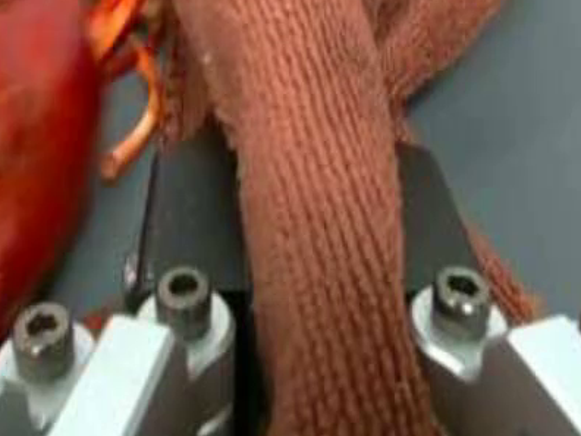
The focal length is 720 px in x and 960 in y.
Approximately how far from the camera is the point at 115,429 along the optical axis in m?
0.069

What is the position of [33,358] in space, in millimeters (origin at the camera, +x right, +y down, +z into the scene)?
(-30, 12, 82)

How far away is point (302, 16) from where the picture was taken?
0.323 ft

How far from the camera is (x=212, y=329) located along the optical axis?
0.291ft

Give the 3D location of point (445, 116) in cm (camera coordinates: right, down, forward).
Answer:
(3.9, -1.9, 18.5)

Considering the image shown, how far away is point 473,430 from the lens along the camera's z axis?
0.293 ft

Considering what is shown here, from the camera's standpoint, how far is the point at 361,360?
0.277 feet

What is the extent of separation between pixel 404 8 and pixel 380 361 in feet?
0.225

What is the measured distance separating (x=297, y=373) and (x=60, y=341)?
0.028 m

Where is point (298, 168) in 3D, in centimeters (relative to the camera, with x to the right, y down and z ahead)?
(0.1, -0.5, 9.1)

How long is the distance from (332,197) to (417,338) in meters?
0.016

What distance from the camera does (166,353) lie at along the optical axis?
0.256 ft

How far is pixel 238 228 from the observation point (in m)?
0.101

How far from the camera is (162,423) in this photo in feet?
0.251

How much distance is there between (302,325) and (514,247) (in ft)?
0.308

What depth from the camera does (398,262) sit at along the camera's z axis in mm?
90
